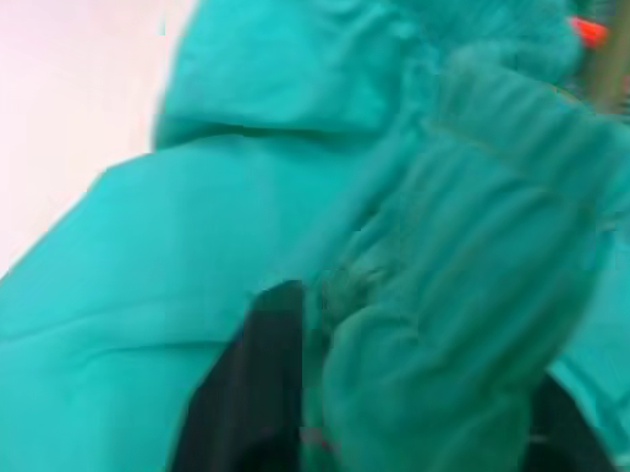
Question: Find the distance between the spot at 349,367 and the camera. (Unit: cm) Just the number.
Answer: 6.8

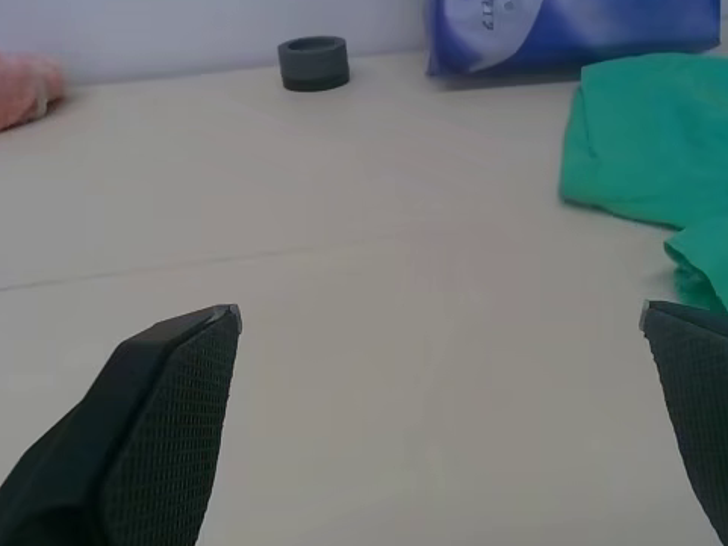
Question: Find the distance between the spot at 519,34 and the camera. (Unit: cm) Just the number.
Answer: 46.8

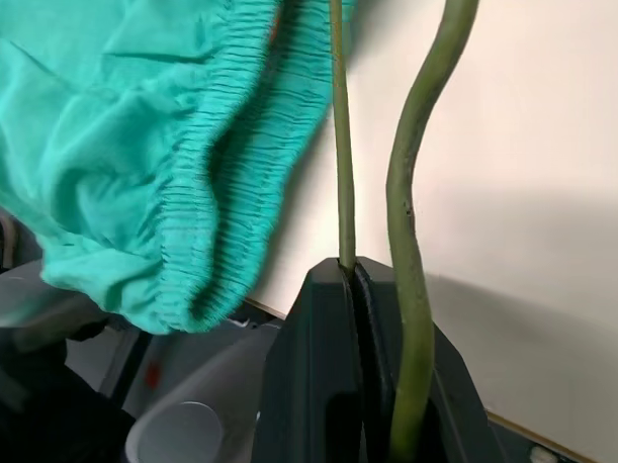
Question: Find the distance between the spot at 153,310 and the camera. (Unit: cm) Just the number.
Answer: 15.0

